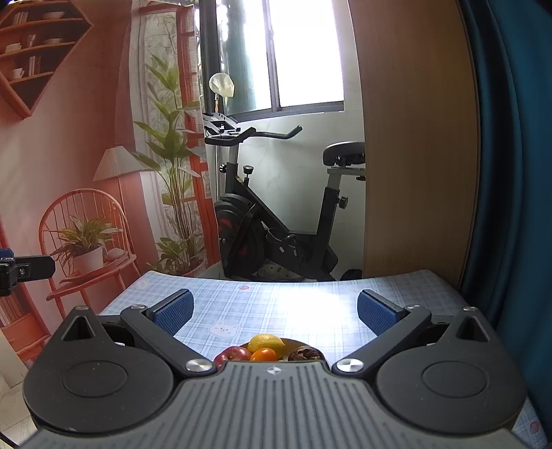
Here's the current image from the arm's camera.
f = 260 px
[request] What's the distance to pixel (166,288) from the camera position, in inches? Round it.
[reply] It's roughly 27 in from the lens.
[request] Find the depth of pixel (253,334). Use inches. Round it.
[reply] 19 in or so.
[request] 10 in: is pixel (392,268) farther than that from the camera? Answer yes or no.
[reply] yes
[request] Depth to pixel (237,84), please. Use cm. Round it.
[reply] 164 cm from the camera.
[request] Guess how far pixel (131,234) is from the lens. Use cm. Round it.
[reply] That's 100 cm.
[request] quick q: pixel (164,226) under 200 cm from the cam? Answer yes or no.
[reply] yes
